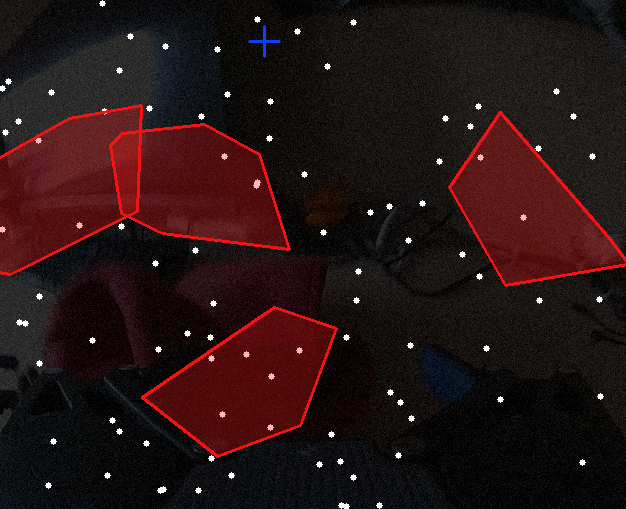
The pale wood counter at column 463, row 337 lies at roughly 273 millimetres from the camera.
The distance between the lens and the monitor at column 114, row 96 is 366 millimetres.
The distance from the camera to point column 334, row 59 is 342 millimetres.
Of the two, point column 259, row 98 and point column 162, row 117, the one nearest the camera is point column 162, row 117.
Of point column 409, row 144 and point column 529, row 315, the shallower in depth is point column 529, row 315.
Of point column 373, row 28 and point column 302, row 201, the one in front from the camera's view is point column 373, row 28.
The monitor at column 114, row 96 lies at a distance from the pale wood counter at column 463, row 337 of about 490 millimetres.
